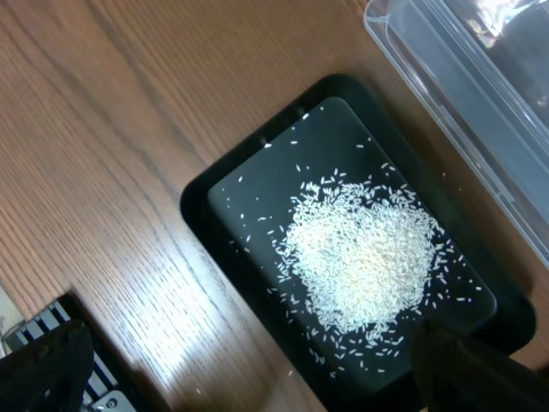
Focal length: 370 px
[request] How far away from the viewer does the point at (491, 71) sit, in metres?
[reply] 0.336 metres or so.
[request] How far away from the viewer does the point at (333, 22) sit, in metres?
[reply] 0.345 metres or so.
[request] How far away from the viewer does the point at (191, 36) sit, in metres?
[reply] 0.351 metres or so.
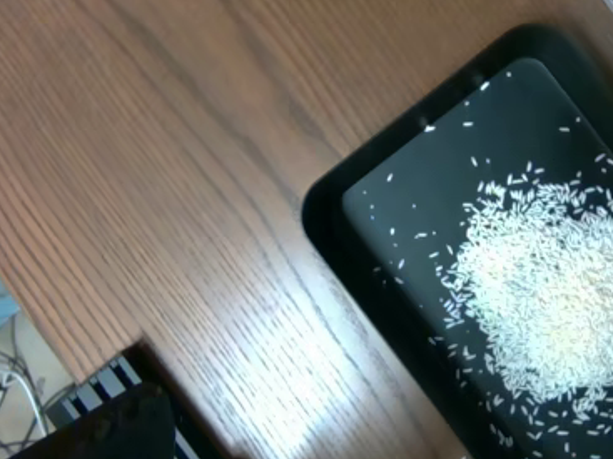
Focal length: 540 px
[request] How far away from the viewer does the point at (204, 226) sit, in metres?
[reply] 0.394 metres or so.
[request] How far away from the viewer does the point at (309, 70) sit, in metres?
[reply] 0.363 metres or so.
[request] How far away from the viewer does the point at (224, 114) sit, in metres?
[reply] 0.383 metres or so.
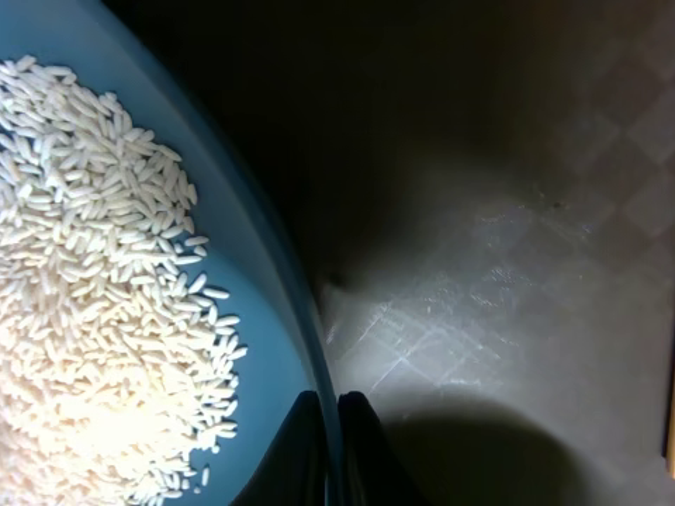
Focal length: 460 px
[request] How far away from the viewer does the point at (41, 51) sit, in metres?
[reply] 0.097 metres or so.
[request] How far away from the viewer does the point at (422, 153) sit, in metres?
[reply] 0.106 metres or so.
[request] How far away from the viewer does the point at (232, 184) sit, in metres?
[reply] 0.103 metres or so.
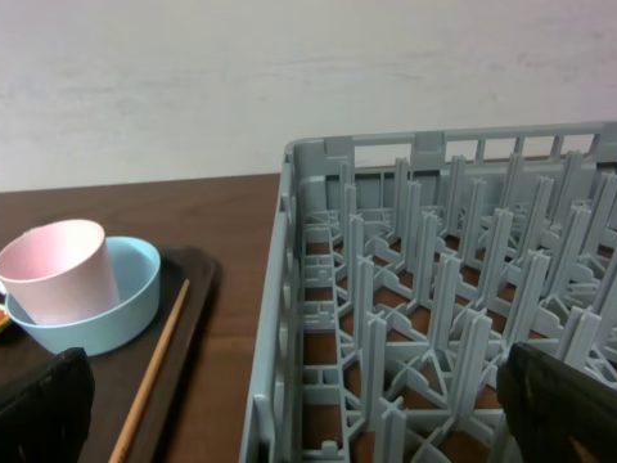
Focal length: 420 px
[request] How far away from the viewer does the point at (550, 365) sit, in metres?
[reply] 0.082 metres or so.
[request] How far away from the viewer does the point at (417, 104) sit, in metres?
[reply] 0.569 metres or so.
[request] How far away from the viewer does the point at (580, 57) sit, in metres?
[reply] 0.543 metres or so.
